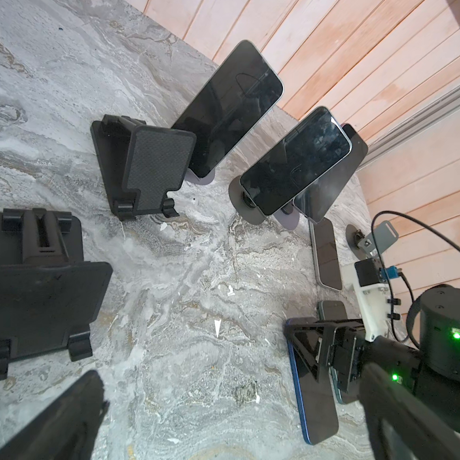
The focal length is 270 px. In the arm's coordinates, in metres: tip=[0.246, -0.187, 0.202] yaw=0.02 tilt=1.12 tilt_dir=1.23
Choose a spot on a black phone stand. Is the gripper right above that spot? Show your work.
Black phone stand: pixel (39, 290)
Going straight down, the gripper lands at: (94, 394)
Offset right in the image ≈ -0.063 m
Offset up in the image ≈ 0.048 m
Image right, in the arm's axes = (cos(yaw), sin(yaw)) = (cos(0.02), sin(0.02)) = (1.000, 0.020)
Image up, in the arm's axes = (-sin(yaw), cos(yaw)) = (-0.020, 1.000)
Move = offset right × image right + offset up × image up = -0.063 × (1.000, 0.020) + 0.048 × (-0.020, 1.000) = (-0.064, 0.047) m
Goal = tip + move = (0.246, -0.187) + (-0.064, 0.047) = (0.182, -0.140) m
Distance to move = √((-0.064)² + 0.047²) = 0.079 m
Lined up (within 0.02 m)? 0.079 ≥ 0.02, so no
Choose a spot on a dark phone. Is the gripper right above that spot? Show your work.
Dark phone: pixel (318, 419)
Going straight down, the gripper lands at: (94, 394)
Offset right in the image ≈ 0.289 m
Offset up in the image ≈ -0.028 m
Image right, in the arm's axes = (cos(yaw), sin(yaw)) = (cos(0.02), sin(0.02)) = (1.000, 0.020)
Image up, in the arm's axes = (-sin(yaw), cos(yaw)) = (-0.020, 1.000)
Move = offset right × image right + offset up × image up = 0.289 × (1.000, 0.020) + (-0.028) × (-0.020, 1.000) = (0.290, -0.022) m
Goal = tip + move = (0.246, -0.187) + (0.290, -0.022) = (0.536, -0.209) m
Distance to move = √(0.290² + (-0.022)²) = 0.291 m
Lined up (within 0.02 m)? 0.291 ≥ 0.02, so no
